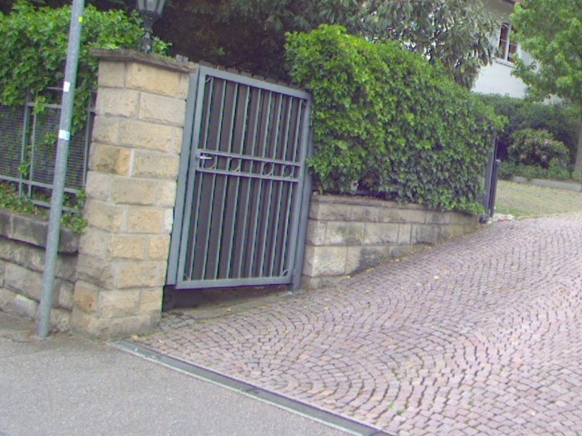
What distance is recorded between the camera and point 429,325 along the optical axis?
597 centimetres

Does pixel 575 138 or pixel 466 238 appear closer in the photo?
pixel 466 238

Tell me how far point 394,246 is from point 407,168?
871mm

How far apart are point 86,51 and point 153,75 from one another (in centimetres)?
75

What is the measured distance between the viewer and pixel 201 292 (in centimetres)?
653

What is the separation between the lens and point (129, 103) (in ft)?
18.2

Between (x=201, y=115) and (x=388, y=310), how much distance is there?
2.29 m

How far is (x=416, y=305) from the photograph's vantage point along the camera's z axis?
257 inches

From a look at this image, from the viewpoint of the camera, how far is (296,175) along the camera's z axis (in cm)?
699

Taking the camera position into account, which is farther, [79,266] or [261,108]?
[261,108]

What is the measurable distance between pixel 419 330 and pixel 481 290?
136 cm

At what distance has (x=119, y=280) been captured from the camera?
567 centimetres

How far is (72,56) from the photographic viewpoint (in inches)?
224

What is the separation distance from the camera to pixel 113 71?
5643 millimetres

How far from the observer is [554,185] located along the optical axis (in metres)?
17.9

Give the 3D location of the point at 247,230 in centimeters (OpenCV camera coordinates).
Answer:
(-36, 11, 668)

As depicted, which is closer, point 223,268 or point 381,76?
point 223,268

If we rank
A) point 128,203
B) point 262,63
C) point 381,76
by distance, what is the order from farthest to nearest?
point 262,63 → point 381,76 → point 128,203

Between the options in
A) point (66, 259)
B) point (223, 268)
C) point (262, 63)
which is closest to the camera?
point (66, 259)

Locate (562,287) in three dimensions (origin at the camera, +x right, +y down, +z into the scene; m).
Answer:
(2.74, 0.69, 6.79)

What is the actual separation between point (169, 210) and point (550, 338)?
3.21m

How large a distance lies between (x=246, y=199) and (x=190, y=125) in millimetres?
876

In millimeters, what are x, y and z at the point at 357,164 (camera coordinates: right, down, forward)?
(688, -532, 7255)
